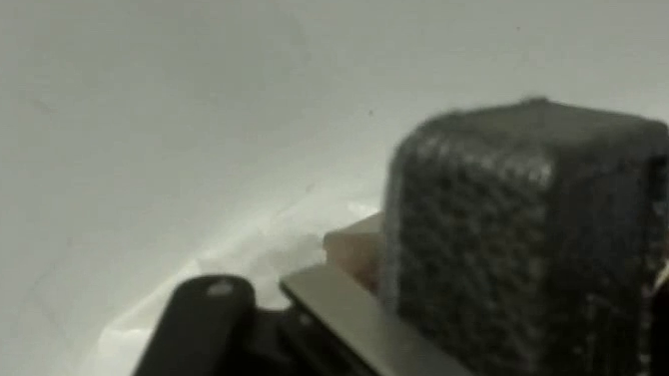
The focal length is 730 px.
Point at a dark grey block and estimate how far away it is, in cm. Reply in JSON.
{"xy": [529, 190], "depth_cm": 10.3}
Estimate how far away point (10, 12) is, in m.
0.20
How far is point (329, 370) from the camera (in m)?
0.10
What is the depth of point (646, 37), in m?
0.26
